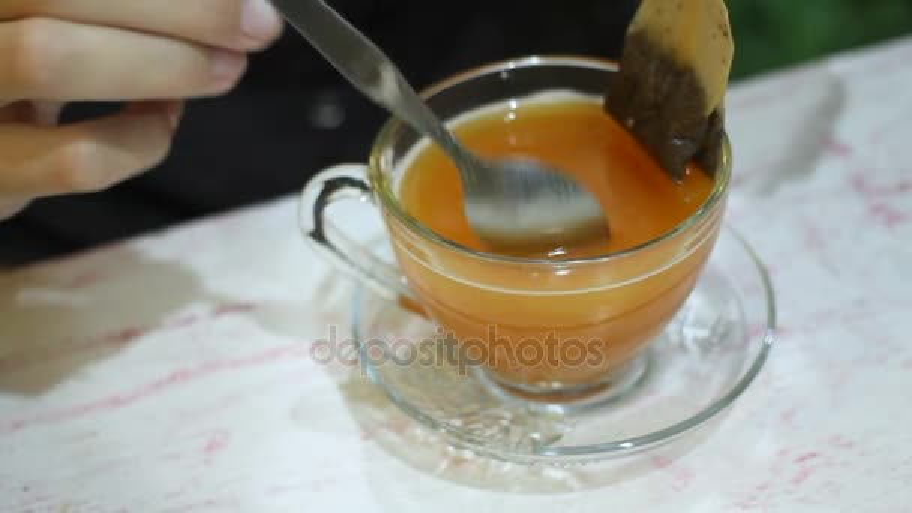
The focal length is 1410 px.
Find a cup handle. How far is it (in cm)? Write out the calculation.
Position in the image: (338, 239)
Opposite edges: (317, 174), (398, 302)
Span in the image = √((398 − 317)² + (302 − 174)²) = 151 px
Actual span ≈ 4.1 cm
Distance from the camera = focal length × actual span / span in the image = 1410 × 4.1 / 151 = 38.3 cm
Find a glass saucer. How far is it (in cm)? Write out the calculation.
Position in the image: (587, 426)
Opposite edges: (392, 399), (770, 348)
Span in the image = √((770 − 392)² + (399 − 348)²) = 381 px
Actual span ≈ 10.2 cm
Distance from the camera = focal length × actual span / span in the image = 1410 × 10.2 / 381 = 37.7 cm
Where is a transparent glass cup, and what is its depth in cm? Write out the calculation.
Position in the image: (510, 291)
Opposite edges: (330, 168), (663, 327)
Span in the image = √((663 − 330)² + (327 − 168)²) = 369 px
Actual span ≈ 9.3 cm
Distance from the camera = focal length × actual span / span in the image = 1410 × 9.3 / 369 = 35.5 cm
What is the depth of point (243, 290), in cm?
41.9
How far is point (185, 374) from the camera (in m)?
0.39
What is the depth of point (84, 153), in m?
0.35
